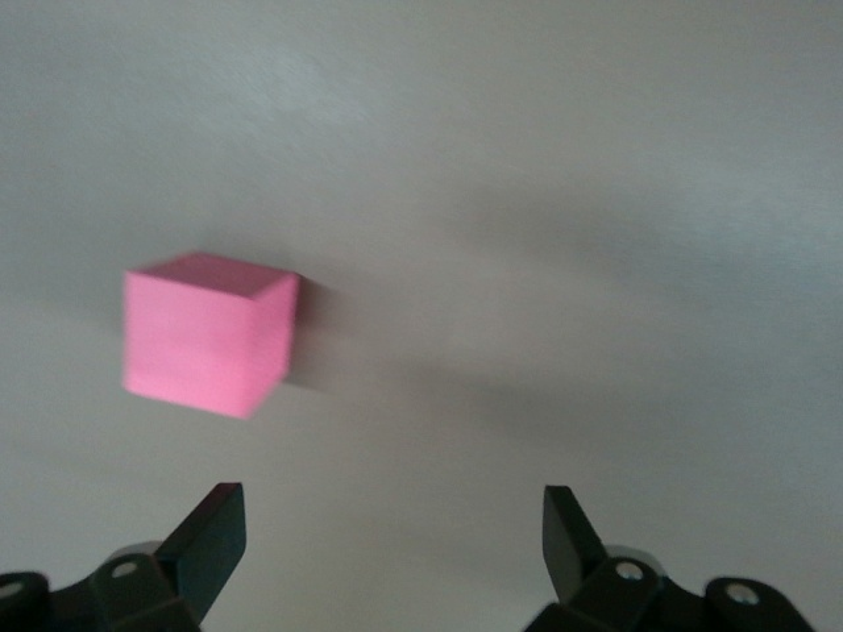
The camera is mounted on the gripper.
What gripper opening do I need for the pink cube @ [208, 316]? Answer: ~85 mm
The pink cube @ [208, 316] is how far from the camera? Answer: ~228 mm
